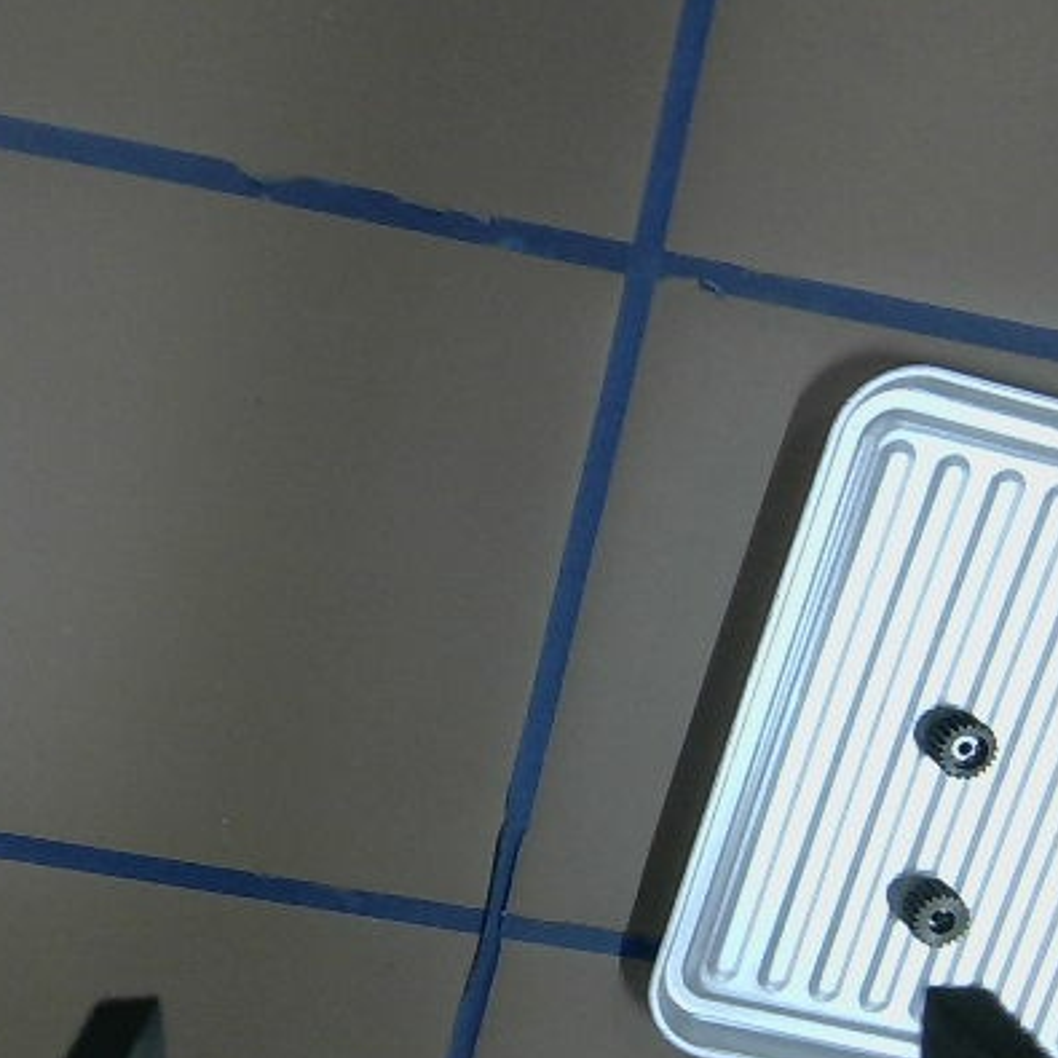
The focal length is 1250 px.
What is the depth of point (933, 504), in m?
0.42
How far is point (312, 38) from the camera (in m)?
0.39
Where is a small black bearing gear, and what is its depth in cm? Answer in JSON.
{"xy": [957, 740], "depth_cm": 43.4}
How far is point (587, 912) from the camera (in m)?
0.46
